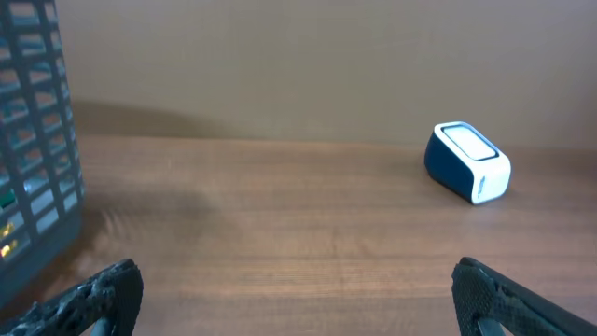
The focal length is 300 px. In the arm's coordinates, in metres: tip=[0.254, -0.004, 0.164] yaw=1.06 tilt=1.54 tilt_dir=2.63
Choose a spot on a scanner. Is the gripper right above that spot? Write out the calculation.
Scanner: at (468, 162)
Going straight down, the gripper lands: below the image
Gap right in the image ≈ 0.260 m
Gap up in the image ≈ 0.334 m
Image right, in the arm's axes = (cos(yaw), sin(yaw)) = (cos(1.06), sin(1.06)) = (0.489, 0.872)
Image up, in the arm's axes = (-sin(yaw), cos(yaw)) = (-0.872, 0.489)
Move = gap right × image right + gap up × image up = 0.260 × (0.489, 0.872) + 0.334 × (-0.872, 0.489) = (-0.164, 0.390) m
New position = tip + move = (0.254, -0.004) + (-0.164, 0.390) = (0.090, 0.386) m
Distance to move = √((-0.164)² + 0.390²) = 0.423 m
Lined up (within 0.02 m)? 0.423 ≥ 0.02, so no
